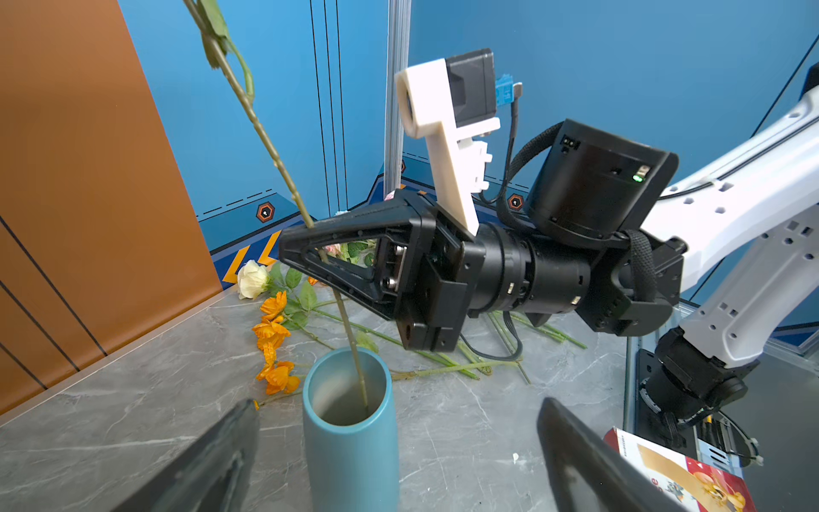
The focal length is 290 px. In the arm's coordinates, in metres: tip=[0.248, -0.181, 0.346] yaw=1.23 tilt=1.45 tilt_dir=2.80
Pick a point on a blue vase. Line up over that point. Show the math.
Blue vase: at (351, 441)
Where the gripper would land: below the picture
Gap right in the picture ~ -0.027 m
Gap up in the picture ~ 0.052 m
Picture right, in the arm's axes = (cos(yaw), sin(yaw)) = (cos(1.23), sin(1.23)) = (0.334, 0.942)
Picture up, in the arm's axes = (-sin(yaw), cos(yaw)) = (-0.942, 0.334)
Move = gap right * picture right + gap up * picture up = -0.027 * (0.334, 0.942) + 0.052 * (-0.942, 0.334) = (-0.058, -0.008) m
New position = tip + move = (0.248, -0.181) + (-0.058, -0.008) = (0.190, -0.189) m
Length of the move = sqrt((-0.058)**2 + (-0.008)**2) = 0.059 m
Lined up before moving (within 0.02 m)? 0.059 >= 0.02, so no
